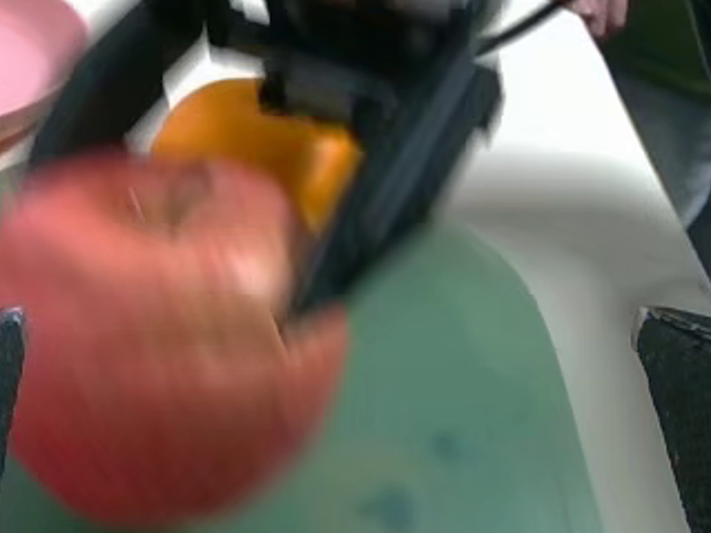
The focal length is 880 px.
Question: For this image, determine the depth of pixel (5, 99). (in centimeters) Reply in plain English.
Answer: About 35.5 cm from the camera.

Question: Tell me how far into the scene pixel (335, 126) sits, measured from the camera. (in centimeters) Reply in plain English.
Answer: About 22.0 cm.

Question: Which one is farther, camera-wise: pixel (487, 393) or pixel (627, 197)? Reply in plain English.
Answer: Pixel (627, 197) is farther.

Question: How far does the camera sit from pixel (134, 259), in centimeters? Reply in plain English.
Answer: It's roughly 16.0 cm from the lens.

Question: closest to cam between pixel (119, 172) and pixel (1, 32)? Reply in plain English.
Answer: That would be pixel (119, 172).

Question: What is the true 3D distance from pixel (335, 126) to pixel (1, 32), in centimeters? Reply in plain English.
Answer: It comes to 25.9 cm.

